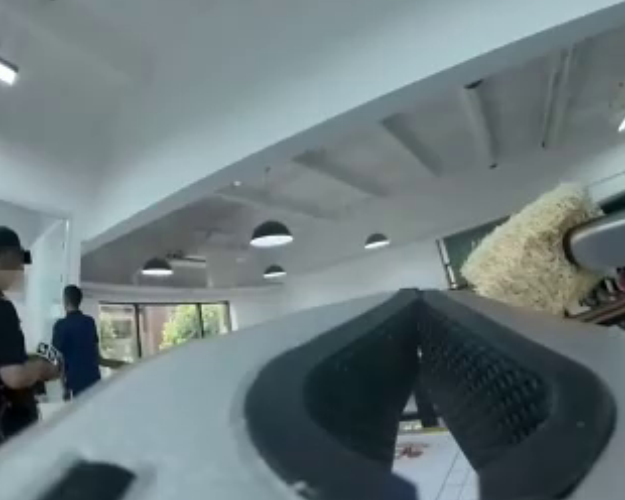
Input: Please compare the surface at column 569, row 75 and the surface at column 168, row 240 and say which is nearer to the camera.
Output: The surface at column 569, row 75.
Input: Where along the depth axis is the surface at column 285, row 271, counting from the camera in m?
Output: About 7.48 m.
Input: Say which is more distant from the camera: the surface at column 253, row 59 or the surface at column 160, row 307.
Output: The surface at column 160, row 307.
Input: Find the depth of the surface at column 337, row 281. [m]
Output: About 7.18 m.
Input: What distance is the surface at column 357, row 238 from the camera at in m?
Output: About 6.78 m.
